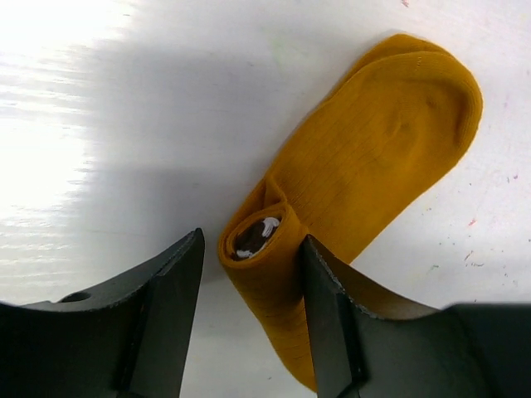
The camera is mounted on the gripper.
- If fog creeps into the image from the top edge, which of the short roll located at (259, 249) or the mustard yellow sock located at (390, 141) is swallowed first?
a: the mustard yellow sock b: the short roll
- a
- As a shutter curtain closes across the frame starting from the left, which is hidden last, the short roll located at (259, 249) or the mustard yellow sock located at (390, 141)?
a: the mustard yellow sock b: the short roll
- a
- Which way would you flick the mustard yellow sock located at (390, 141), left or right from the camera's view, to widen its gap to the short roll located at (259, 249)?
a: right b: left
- a
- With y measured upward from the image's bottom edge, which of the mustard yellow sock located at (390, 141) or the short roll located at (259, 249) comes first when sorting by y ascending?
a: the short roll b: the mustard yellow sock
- a
